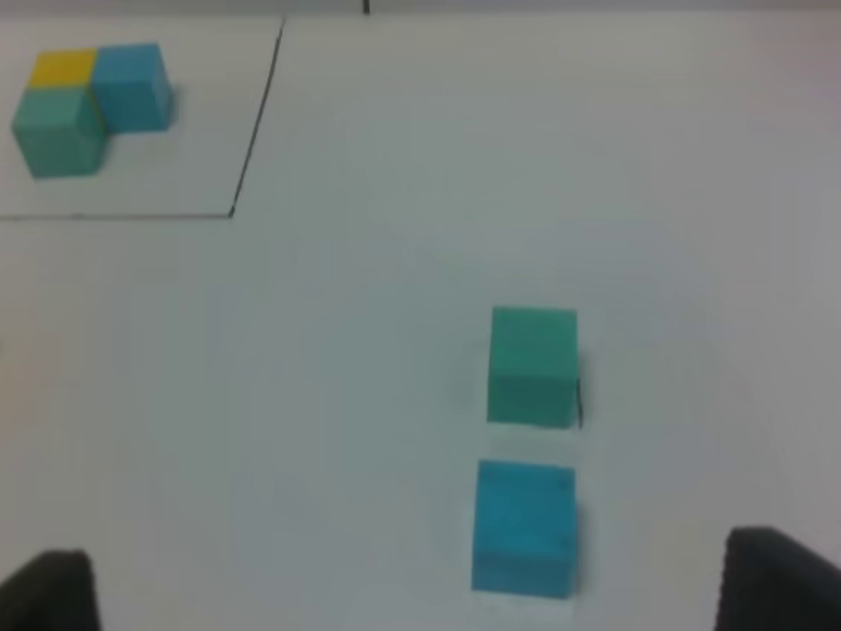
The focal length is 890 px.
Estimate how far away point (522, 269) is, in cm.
48.6
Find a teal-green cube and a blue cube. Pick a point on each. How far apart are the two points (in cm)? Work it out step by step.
Teal-green cube: at (534, 343), depth ~ 40.4 cm
Blue cube: at (526, 513), depth ~ 35.9 cm
Difference across the image ~ 7.0 cm
Depth difference = 40.4 - 35.9 = 4.5 cm
Total distance = sqrt(difference across the image**2 + depth difference**2) = sqrt(7.0**2 + 4.5**2) = 8.3 cm
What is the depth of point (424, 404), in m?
0.435
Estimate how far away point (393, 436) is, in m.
0.424
